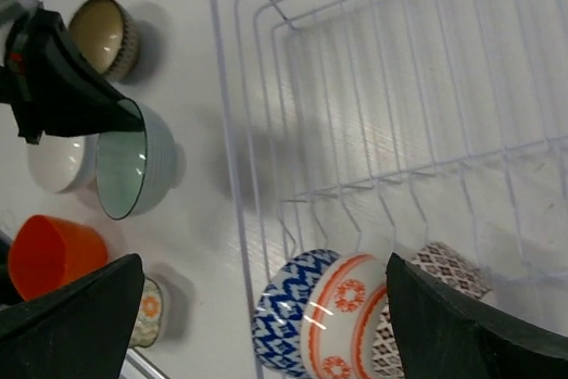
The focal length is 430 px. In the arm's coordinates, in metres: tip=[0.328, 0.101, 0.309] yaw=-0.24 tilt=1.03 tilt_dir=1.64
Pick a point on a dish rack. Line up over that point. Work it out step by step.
Dish rack: pixel (417, 101)
Spot straight below the gripper: (413, 254)
Offset right in the picture ≈ 0.008 m
Offset up in the picture ≈ 0.149 m
Picture right, in the arm's axes = (cos(yaw), sin(yaw)) = (cos(-0.24), sin(-0.24)) = (0.971, -0.238)
Picture up, in the arm's axes = (-sin(yaw), cos(yaw)) = (0.238, 0.971)
Move = offset right × picture right + offset up × picture up = 0.008 × (0.971, -0.238) + 0.149 × (0.238, 0.971) = (0.043, 0.143) m
Target = tip + move = (0.328, 0.101) + (0.043, 0.143) = (0.371, 0.244) m
Distance to move = √(0.043² + 0.143²) = 0.149 m
Lined up to begin with (within 0.02 m)? 0.149 ≥ 0.02, so no
